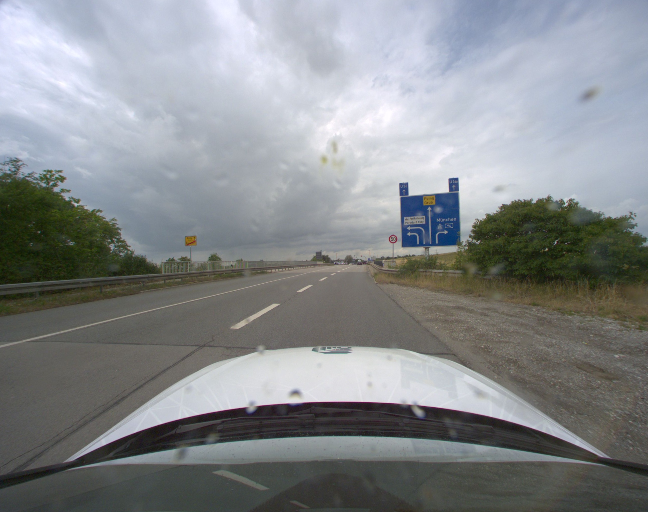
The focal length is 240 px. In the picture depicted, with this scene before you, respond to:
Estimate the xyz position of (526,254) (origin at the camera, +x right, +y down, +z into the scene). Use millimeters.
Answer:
(6371, 4, 7801)

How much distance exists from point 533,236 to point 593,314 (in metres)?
2.94

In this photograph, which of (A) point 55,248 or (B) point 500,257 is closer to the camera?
(B) point 500,257

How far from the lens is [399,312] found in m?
6.47

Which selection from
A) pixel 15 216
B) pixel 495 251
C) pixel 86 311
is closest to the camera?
pixel 86 311

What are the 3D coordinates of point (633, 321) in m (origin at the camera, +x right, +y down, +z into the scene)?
(5.84, 1.26, 4.64)

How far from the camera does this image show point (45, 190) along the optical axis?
12118 millimetres

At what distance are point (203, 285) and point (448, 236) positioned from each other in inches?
609

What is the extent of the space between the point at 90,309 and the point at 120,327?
3.56 meters

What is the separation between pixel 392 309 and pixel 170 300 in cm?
800

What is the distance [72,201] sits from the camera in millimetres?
12406

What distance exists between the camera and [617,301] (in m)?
5.66

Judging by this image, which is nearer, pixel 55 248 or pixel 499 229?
pixel 499 229

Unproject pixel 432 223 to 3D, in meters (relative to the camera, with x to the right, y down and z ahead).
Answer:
(6.85, -2.03, 15.95)

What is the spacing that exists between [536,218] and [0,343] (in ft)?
42.1

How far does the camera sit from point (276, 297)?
9513 mm

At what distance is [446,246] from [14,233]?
71.0ft

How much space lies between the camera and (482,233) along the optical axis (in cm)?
924

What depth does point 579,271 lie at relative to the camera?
7.20 meters

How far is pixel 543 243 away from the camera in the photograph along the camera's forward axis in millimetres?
7069

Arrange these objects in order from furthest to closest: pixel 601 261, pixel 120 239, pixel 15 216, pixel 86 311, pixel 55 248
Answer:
1. pixel 120 239
2. pixel 55 248
3. pixel 15 216
4. pixel 86 311
5. pixel 601 261

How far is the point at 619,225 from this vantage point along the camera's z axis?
21.3 ft
